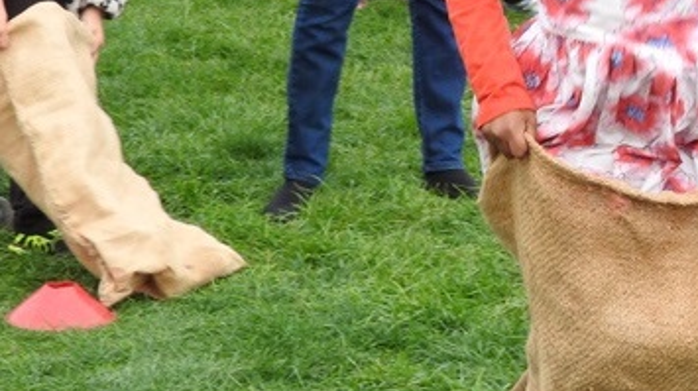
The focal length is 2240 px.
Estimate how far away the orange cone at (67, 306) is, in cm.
571.9
